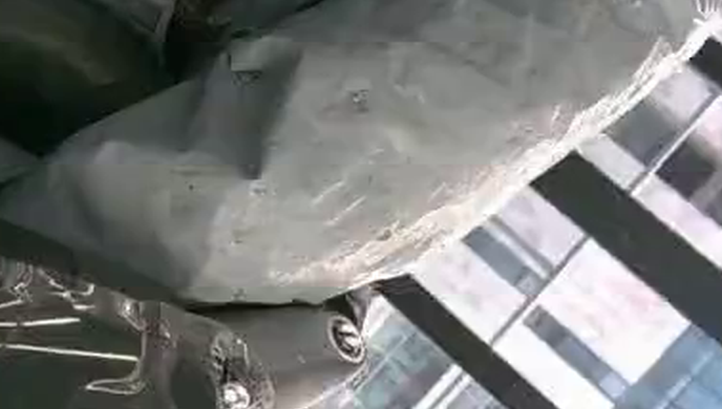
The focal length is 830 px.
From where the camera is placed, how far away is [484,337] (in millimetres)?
2711

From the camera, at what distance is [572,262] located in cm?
271.1

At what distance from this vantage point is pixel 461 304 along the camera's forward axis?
2.742 meters

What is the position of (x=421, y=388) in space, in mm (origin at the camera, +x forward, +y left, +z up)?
(2704, -193, -604)

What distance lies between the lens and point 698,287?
8.580 feet

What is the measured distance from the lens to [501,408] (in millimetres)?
2650

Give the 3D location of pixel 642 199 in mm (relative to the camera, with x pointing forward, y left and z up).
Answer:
(2704, -895, 12)

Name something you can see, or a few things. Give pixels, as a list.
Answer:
- wrinkled grey parcel (415,52)

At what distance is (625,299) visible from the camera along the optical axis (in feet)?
8.733

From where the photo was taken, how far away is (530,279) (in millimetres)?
2727

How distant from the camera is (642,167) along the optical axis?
272.0 cm

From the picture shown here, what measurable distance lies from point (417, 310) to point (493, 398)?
0.371 m
